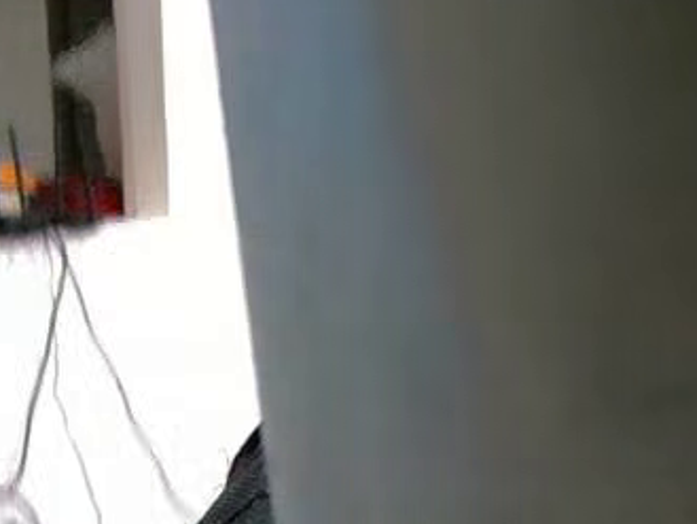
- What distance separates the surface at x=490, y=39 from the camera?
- 43 mm.
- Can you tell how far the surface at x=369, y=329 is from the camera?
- 50 mm.
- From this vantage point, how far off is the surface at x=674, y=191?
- 42 mm.
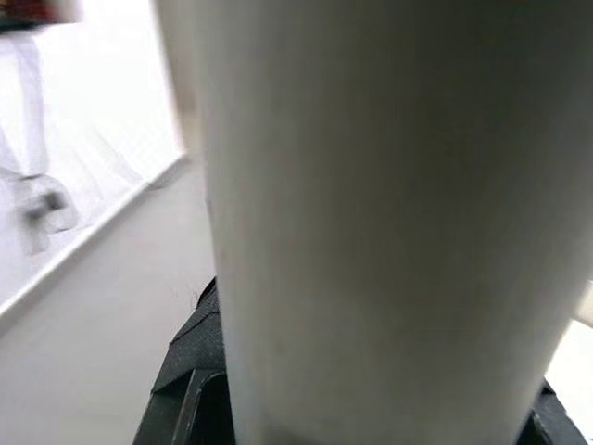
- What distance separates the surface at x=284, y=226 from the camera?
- 48 mm.
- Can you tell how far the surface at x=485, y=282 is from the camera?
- 47 mm.
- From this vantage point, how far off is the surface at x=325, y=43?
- 41 mm.
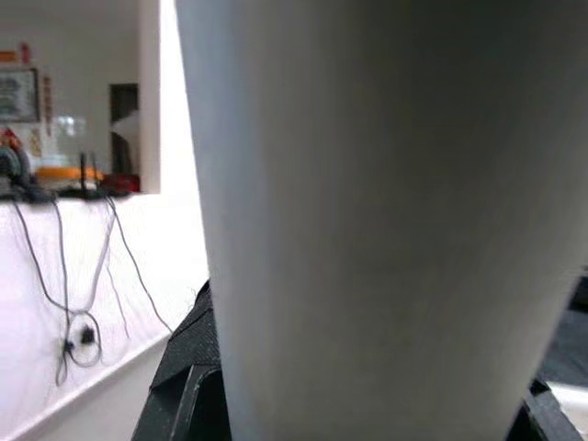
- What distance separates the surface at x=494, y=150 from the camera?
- 43 mm.
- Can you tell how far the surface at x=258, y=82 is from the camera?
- 44 mm.
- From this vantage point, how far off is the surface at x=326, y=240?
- 47 mm.
